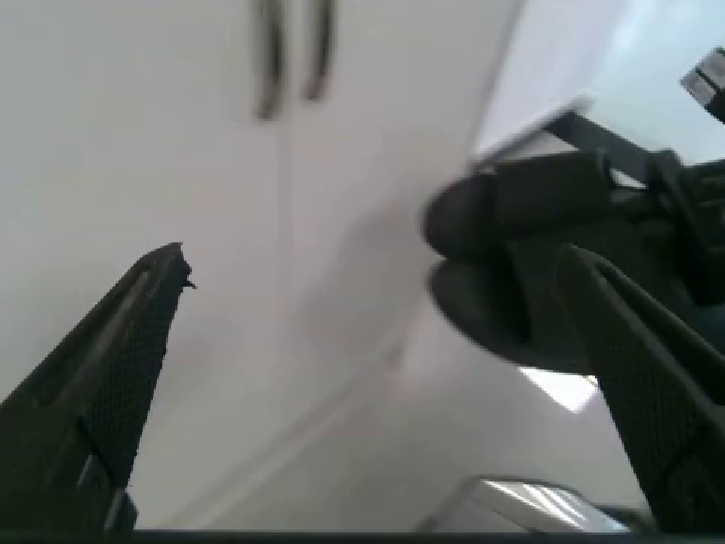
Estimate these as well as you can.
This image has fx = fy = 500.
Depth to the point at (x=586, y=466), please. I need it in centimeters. Close to 87.2 centimeters.
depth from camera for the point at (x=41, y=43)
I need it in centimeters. Maybe 19.2 centimeters.
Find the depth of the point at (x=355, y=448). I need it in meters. Somewhere near 0.797 meters.
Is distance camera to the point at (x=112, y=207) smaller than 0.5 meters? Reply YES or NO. YES
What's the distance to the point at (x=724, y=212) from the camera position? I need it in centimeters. 31.8 centimeters or so.
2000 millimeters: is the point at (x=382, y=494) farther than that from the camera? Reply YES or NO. NO
